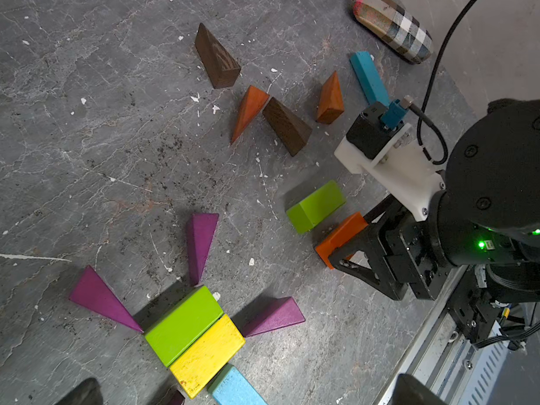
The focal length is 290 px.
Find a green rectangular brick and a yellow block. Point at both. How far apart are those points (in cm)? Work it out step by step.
Green rectangular brick: at (176, 330), depth ≈ 23.0 cm
Yellow block: at (200, 363), depth ≈ 23.1 cm
Gap in the image plane ≈ 3.1 cm
Depth gap = 23.1 - 23.0 = 0.1 cm
Total distance = √(gap in the image plane² + depth gap²) = √(3.1² + 0.1²) = 3.1 cm
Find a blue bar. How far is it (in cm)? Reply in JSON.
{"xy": [232, 390], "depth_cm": 25.0}
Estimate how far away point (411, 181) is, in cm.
23.8
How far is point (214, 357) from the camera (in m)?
0.24
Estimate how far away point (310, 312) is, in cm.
31.5
